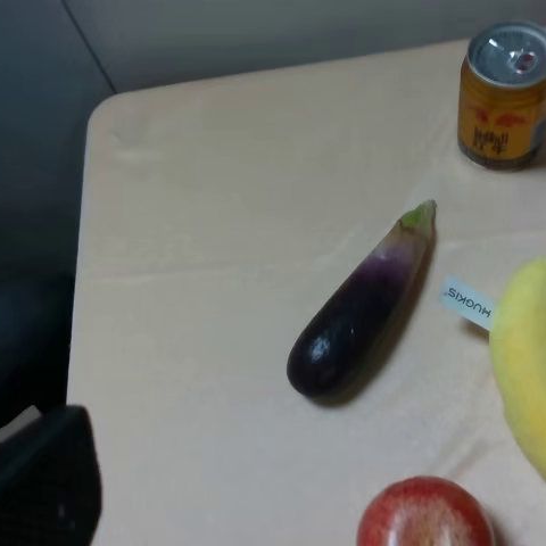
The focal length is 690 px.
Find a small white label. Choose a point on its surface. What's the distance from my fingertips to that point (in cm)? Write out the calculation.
Where the fingertips would meet: pixel (372, 444), depth ≈ 12.4 cm
Small white label: pixel (468, 303), depth ≈ 41.4 cm
Ahead = object depth − fingertip depth = 41.4 − 12.4 = 29.0 cm
Right of the fingertips ≈ 6.5 cm
Down from the fingertips ≈ -1.4 cm
Distance = √(ahead² + right² + down²) = √(29.0² + 6.5² + (-1.4)²) = 29.8 cm
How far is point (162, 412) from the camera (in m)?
0.440
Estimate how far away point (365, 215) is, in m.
0.486
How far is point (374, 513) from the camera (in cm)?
34.4
